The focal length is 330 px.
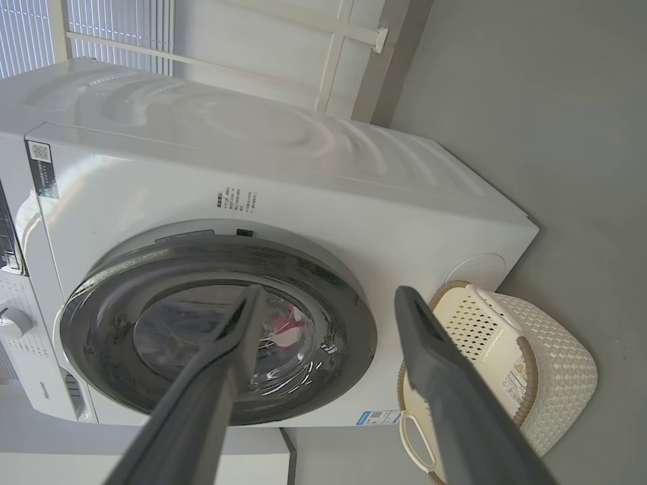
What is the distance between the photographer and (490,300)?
44.9cm

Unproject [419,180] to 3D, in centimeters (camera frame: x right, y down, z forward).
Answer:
(15.7, -10.1, 55.8)

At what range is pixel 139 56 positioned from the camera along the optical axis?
45.57 inches

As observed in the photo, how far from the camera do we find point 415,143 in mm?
794

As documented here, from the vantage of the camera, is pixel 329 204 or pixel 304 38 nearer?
pixel 329 204

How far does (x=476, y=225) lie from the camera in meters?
0.495

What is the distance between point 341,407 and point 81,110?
2.354ft

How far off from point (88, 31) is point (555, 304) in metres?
1.495

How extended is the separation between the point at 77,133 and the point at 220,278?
0.233m

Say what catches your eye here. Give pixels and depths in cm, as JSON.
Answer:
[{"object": "door", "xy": [104, 310], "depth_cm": 42.6}]

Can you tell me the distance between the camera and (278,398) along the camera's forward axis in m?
0.631

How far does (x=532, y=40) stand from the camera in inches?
24.83

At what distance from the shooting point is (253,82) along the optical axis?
4.127 ft

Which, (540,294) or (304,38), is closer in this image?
(540,294)

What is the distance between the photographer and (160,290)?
440 mm

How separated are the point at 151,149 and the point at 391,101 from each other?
96.4 centimetres

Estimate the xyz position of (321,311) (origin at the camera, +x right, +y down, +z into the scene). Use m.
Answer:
(-0.005, 0.101, 0.479)
